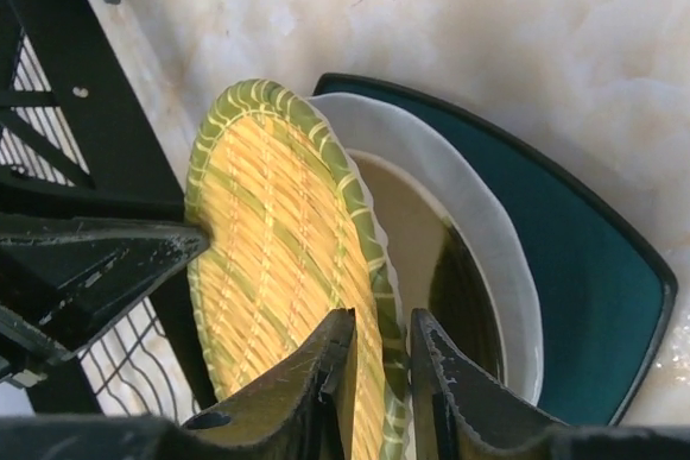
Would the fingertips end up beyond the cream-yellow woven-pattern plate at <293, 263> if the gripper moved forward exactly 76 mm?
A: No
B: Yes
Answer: B
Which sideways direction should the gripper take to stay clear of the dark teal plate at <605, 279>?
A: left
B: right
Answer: A
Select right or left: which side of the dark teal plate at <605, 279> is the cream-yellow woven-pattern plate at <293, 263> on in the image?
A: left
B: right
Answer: A
